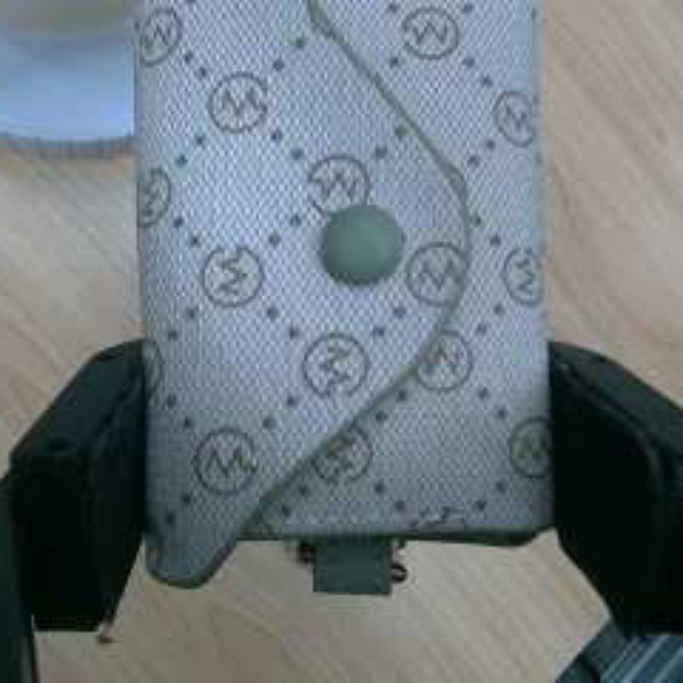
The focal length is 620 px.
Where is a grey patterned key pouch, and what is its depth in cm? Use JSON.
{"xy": [340, 254], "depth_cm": 7.1}
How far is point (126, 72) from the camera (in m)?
0.218
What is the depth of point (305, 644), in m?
0.228
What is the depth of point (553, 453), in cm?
7.9
